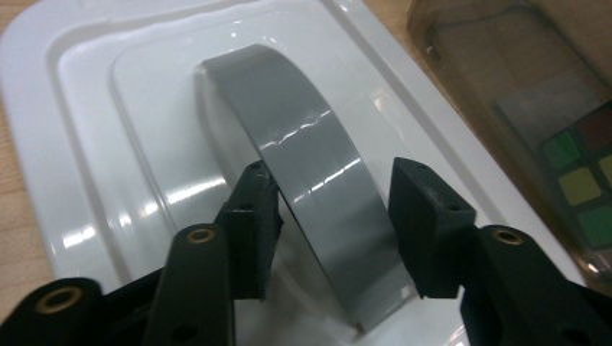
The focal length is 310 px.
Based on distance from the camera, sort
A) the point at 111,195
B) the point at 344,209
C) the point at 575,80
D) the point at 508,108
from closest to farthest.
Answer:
the point at 344,209, the point at 111,195, the point at 508,108, the point at 575,80

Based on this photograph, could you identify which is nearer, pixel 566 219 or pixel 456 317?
pixel 456 317

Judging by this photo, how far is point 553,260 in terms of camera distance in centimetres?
14.1

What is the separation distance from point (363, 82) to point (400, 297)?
0.105 meters

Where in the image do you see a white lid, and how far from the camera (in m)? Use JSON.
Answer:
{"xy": [145, 108], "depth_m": 0.136}

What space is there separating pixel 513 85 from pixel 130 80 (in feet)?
0.675

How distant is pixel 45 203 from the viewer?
0.113 m

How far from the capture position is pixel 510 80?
0.606 ft

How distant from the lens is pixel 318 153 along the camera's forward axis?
9.2cm

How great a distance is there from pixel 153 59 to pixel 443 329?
0.563 feet

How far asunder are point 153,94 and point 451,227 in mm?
131

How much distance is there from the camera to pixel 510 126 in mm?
170

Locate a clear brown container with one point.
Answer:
[490,71]

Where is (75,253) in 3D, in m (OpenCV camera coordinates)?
(-0.081, 0.028, 0.109)

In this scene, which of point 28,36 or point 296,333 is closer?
point 296,333

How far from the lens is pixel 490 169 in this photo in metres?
0.156

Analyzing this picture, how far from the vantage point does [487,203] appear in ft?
0.483

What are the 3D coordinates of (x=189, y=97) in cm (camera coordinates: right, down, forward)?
(-5.3, -3.5, 14.2)

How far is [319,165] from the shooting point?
0.301 feet
